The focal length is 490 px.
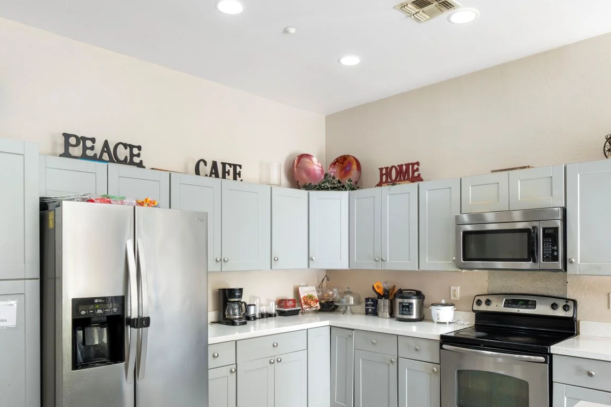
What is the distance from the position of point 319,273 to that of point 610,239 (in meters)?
2.66

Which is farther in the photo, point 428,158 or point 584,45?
point 428,158

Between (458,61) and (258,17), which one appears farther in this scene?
(458,61)

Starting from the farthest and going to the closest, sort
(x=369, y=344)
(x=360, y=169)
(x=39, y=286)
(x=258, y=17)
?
(x=360, y=169), (x=369, y=344), (x=258, y=17), (x=39, y=286)

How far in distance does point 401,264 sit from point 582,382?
1.60 metres

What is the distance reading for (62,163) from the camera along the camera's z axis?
3.00 meters

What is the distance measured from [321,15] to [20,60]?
1915mm

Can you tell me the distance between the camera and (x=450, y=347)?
10.8ft

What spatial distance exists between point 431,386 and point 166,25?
3042mm

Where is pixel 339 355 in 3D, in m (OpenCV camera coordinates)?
(0.29, 1.30, 3.99)

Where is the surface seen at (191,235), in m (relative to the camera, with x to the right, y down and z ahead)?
(-0.69, 0.20, 2.96)

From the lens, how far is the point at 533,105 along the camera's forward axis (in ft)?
12.1

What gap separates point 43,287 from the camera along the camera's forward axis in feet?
8.78

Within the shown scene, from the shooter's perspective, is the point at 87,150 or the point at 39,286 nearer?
the point at 39,286

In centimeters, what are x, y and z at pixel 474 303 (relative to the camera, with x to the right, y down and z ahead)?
(132, 79, 370)

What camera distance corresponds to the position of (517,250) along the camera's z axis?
129 inches

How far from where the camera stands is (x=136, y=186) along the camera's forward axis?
3324mm

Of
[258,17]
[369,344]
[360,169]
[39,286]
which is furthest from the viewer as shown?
[360,169]

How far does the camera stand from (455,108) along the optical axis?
13.6ft

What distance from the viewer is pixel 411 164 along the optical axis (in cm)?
434

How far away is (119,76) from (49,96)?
1.77ft

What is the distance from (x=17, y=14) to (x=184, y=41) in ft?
3.23

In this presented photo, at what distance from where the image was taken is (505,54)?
12.0ft
